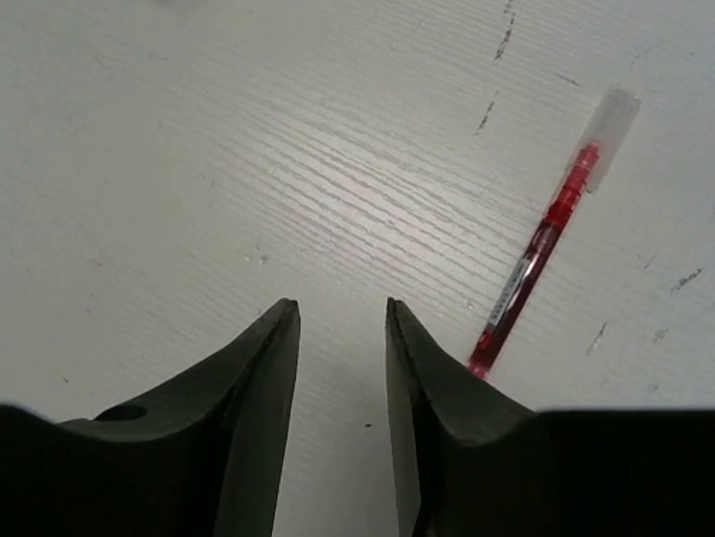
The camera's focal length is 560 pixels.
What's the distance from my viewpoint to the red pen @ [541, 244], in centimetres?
22.6

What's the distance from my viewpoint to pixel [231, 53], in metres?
0.254

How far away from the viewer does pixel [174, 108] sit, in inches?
10.0

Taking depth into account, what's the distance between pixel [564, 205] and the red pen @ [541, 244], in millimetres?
19

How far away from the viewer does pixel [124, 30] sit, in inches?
10.3

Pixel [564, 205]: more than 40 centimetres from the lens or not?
nope

